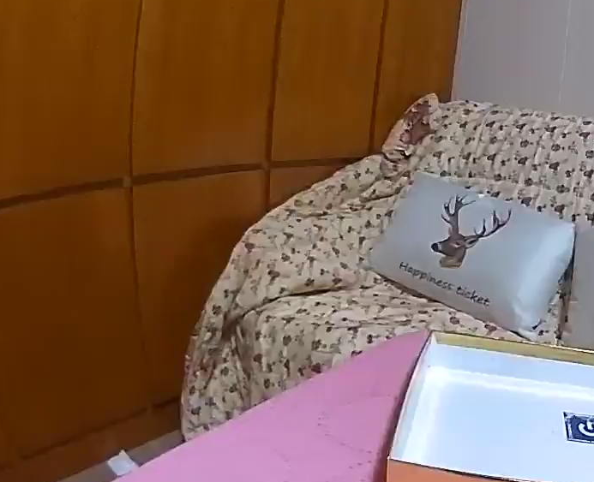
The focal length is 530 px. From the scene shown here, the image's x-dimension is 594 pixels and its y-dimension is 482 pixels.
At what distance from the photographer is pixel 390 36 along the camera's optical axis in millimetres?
1260

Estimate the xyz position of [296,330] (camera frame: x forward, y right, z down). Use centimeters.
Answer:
(100.4, -0.2, 16.9)

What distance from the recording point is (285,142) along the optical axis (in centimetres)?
113.7

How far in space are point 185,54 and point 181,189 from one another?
259 mm

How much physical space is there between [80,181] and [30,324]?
25.3 centimetres

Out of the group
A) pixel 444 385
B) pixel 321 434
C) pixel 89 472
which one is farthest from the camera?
pixel 89 472

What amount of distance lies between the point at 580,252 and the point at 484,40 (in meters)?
0.727

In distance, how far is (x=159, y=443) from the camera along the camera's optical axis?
3.362 feet

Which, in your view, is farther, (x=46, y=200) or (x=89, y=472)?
(x=89, y=472)

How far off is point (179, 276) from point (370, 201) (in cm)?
50.0

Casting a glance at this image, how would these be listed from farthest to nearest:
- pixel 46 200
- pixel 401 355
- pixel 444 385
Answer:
pixel 46 200
pixel 401 355
pixel 444 385

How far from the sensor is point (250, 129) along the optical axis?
1.077 metres

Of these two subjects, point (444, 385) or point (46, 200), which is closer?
point (444, 385)

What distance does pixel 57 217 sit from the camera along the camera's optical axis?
851mm

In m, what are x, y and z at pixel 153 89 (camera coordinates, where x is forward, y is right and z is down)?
(0.923, -0.271, -0.284)

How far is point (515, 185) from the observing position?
1.121 m

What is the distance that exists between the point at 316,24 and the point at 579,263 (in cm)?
76.3

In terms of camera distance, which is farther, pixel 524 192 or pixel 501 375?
pixel 524 192

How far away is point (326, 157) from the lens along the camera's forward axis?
121.7 cm

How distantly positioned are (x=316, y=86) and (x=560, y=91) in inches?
24.44

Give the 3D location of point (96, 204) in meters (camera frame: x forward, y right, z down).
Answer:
(0.897, -0.358, -0.080)

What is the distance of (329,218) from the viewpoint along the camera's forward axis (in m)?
1.215

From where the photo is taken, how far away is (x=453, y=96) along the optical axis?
1451mm
